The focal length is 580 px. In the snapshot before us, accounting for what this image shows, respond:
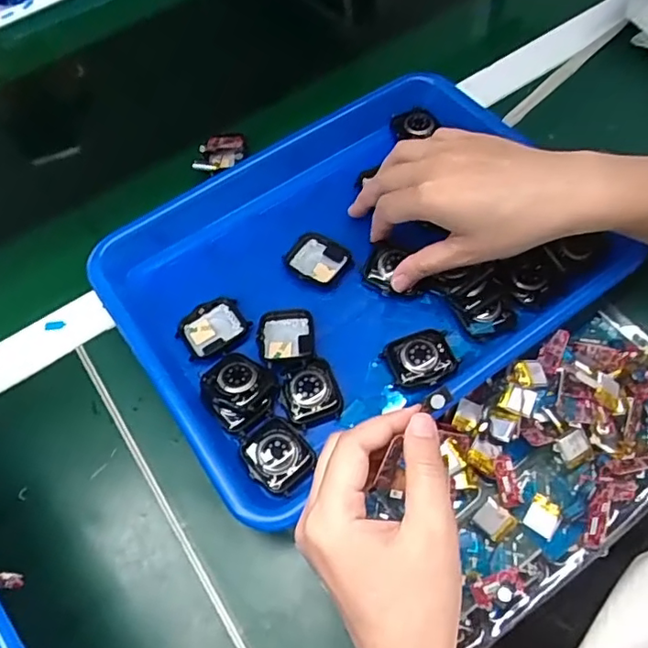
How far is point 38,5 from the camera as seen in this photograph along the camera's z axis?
64.0 centimetres

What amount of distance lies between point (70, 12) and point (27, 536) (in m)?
0.587

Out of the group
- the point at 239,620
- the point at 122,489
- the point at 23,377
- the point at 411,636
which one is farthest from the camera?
the point at 23,377

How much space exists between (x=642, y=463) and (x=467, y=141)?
0.221 meters

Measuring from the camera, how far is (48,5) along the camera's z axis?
2.108ft

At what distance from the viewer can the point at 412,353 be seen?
380mm

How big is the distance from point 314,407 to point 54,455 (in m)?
0.181

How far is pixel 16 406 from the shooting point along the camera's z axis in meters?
0.413

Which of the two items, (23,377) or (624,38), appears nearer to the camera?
(23,377)

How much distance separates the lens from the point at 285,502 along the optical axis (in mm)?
340

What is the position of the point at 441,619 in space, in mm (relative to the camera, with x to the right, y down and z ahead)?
(50, 127, 250)

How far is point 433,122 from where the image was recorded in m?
0.470

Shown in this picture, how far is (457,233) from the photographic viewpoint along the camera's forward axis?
14.19 inches

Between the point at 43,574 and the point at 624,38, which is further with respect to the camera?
the point at 624,38

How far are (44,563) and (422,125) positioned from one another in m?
0.413

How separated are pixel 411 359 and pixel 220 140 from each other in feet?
0.879

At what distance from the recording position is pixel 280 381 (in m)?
0.379

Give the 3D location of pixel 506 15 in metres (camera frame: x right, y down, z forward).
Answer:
(0.331, -0.560, 1.052)

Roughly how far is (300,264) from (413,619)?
25.3 cm

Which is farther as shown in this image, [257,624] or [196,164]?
[196,164]

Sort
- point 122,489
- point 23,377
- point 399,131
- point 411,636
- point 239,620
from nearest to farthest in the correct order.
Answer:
point 411,636 < point 239,620 < point 122,489 < point 23,377 < point 399,131

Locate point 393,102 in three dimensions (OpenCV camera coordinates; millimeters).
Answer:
(57, -182, 476)

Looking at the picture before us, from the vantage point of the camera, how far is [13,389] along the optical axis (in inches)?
16.53
